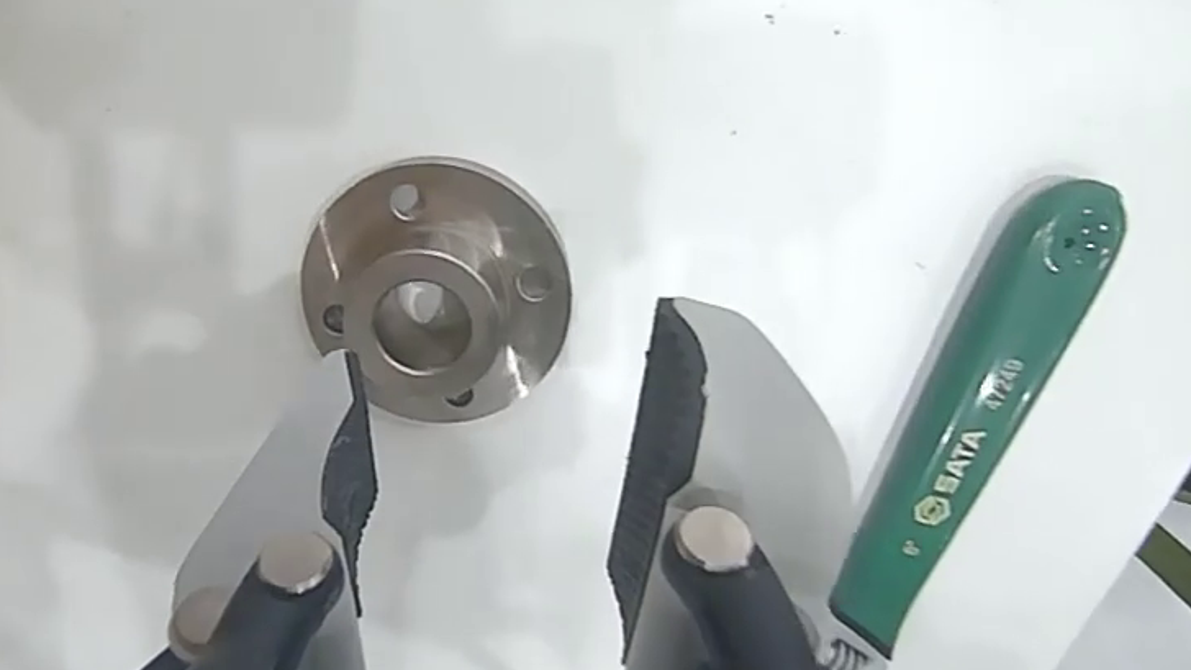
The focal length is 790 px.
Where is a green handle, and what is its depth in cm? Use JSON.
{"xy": [1041, 277], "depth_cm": 14.7}
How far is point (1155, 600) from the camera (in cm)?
91.9
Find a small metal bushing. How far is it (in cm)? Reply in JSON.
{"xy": [436, 272], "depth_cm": 14.9}
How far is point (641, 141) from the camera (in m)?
0.153
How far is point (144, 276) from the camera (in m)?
0.174
